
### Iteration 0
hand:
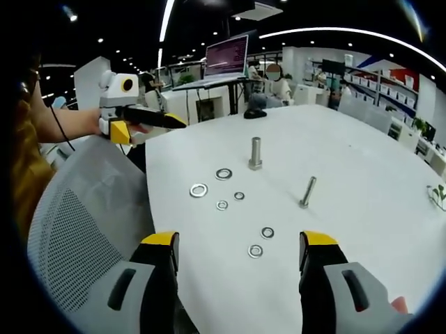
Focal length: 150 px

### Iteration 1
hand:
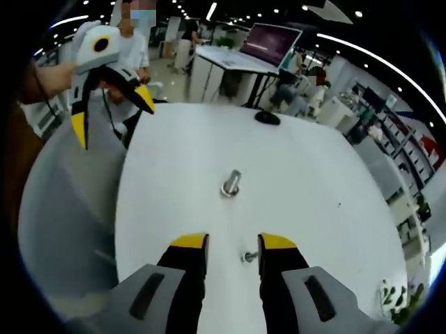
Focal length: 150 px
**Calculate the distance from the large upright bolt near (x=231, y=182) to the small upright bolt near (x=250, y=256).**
about 14.6 centimetres

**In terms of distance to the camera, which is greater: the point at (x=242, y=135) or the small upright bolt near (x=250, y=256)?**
the point at (x=242, y=135)

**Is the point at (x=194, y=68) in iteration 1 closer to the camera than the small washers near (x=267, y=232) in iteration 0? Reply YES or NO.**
NO

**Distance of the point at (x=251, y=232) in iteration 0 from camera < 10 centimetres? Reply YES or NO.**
NO

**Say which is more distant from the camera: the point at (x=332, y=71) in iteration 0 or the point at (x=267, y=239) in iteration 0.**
the point at (x=332, y=71) in iteration 0

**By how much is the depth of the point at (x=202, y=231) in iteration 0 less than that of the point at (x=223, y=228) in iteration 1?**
6.3 centimetres

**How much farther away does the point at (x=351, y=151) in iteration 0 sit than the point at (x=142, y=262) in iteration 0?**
about 29.8 centimetres

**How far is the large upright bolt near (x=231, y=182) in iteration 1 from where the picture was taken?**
about 28.2 centimetres

